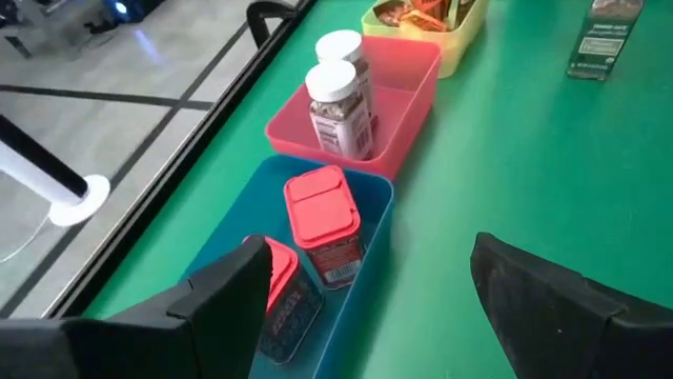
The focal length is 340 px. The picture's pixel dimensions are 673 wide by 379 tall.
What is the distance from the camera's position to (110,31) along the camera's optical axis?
332.2 cm

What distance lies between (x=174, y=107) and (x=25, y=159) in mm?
876

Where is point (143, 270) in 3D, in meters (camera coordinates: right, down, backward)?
(-0.210, 0.082, -0.362)

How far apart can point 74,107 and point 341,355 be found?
10.083 feet

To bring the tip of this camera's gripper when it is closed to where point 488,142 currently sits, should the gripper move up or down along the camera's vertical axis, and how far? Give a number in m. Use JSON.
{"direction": "up", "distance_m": 0.076}

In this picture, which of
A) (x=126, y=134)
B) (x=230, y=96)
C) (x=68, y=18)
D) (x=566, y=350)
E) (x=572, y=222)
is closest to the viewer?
(x=566, y=350)

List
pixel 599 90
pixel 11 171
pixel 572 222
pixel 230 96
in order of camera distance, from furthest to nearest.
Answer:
pixel 11 171
pixel 230 96
pixel 599 90
pixel 572 222

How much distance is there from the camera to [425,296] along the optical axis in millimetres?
289

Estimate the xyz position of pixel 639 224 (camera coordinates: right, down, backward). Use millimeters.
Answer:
(257, 27, -289)

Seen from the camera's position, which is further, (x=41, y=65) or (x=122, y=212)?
(x=41, y=65)

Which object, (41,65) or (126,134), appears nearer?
(126,134)

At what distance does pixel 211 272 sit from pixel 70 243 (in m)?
2.055

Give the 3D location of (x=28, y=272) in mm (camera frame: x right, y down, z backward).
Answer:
(-1479, 373, -1604)

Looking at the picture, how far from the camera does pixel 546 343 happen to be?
0.239 feet

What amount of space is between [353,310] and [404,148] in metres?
0.176

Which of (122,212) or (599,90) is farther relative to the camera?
(122,212)

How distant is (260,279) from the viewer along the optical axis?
91 mm

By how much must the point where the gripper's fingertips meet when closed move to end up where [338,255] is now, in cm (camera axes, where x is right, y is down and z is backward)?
(-1.2, 2.8, -15.3)

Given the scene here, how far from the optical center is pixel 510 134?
385 millimetres

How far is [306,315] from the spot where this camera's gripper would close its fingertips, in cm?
18.9

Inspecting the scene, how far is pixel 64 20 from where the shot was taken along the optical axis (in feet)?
10.084

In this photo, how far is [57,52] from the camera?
322.6 centimetres

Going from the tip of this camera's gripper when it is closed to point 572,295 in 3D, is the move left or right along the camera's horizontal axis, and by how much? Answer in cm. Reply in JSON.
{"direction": "right", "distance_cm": 3.6}

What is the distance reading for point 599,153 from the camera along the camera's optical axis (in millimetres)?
347

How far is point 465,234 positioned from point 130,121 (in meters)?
2.490

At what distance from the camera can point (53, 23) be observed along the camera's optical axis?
2.990m

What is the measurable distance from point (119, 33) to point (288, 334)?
3991 millimetres
